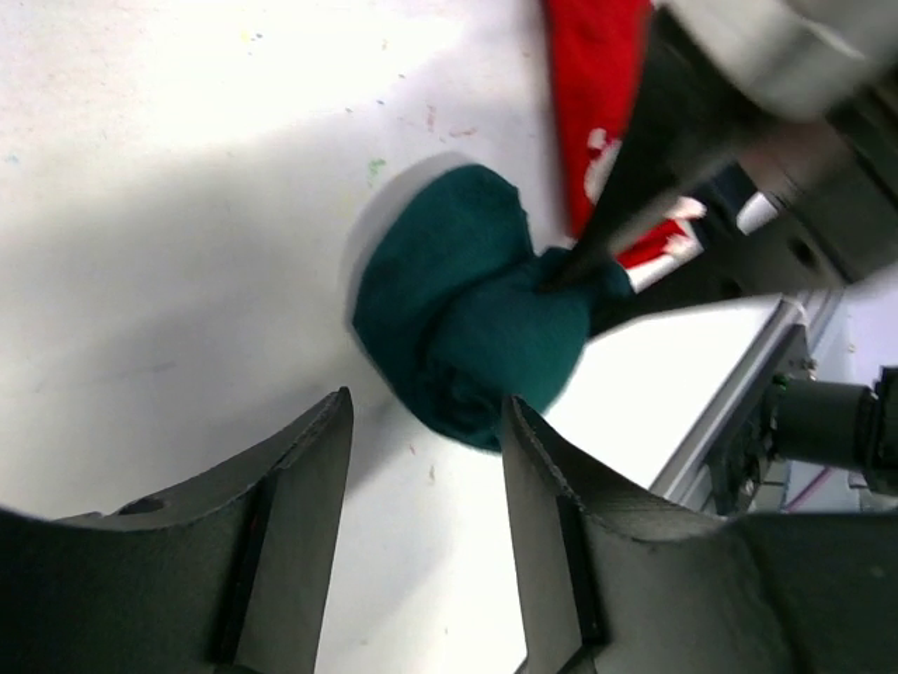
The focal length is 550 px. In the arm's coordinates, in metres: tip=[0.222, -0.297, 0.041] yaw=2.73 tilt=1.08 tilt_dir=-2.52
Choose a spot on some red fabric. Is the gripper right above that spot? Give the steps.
Red fabric: at (597, 35)
Spot straight below the gripper: (353, 394)
Offset right in the image ≈ 0.112 m
Offset up in the image ≈ 0.150 m
Image right, in the arm's axes = (cos(yaw), sin(yaw)) = (cos(2.73), sin(2.73)) = (-0.916, 0.400)
Image up, in the arm's axes = (-sin(yaw), cos(yaw)) = (-0.400, -0.916)
Move = offset right × image right + offset up × image up = 0.112 × (-0.916, 0.400) + 0.150 × (-0.400, -0.916) = (-0.163, -0.093) m
Goal = tip + move = (0.222, -0.297) + (-0.163, -0.093) = (0.059, -0.390) m
Distance to move = √((-0.163)² + (-0.093)²) = 0.188 m
Lined up (within 0.02 m)? 0.188 ≥ 0.02, so no
